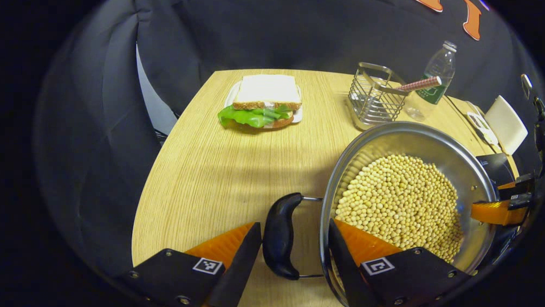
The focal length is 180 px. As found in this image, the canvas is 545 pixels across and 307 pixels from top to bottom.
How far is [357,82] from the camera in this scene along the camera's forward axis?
238 millimetres

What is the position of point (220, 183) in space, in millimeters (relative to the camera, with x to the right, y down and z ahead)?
(-65, 42, 208)

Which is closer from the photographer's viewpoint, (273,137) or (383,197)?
(383,197)

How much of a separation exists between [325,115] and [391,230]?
0.23 meters

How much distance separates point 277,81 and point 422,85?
0.752ft

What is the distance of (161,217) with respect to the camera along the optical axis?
0.17m

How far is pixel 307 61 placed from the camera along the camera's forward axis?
419mm

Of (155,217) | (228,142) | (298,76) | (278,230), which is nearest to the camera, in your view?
(278,230)

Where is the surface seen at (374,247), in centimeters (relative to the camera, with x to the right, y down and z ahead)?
(6.7, 7.5, 8.6)

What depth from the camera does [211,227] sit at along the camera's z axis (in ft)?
0.57

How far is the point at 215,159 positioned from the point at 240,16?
417 millimetres

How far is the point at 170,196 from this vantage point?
19.4 centimetres

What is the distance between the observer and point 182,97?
0.56m

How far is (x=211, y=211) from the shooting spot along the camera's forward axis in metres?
0.18

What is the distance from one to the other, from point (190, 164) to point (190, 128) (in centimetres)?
8.0

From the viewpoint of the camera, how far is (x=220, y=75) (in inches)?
15.33

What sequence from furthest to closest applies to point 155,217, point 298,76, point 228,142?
point 298,76 → point 228,142 → point 155,217

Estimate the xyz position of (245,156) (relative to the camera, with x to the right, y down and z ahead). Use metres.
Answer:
(-0.037, 0.005, 0.233)

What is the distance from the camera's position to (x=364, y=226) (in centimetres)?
15.9

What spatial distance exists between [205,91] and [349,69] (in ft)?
1.33

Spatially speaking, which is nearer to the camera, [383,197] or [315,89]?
[383,197]

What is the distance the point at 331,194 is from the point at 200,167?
0.17 meters

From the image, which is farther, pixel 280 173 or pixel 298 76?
pixel 298 76
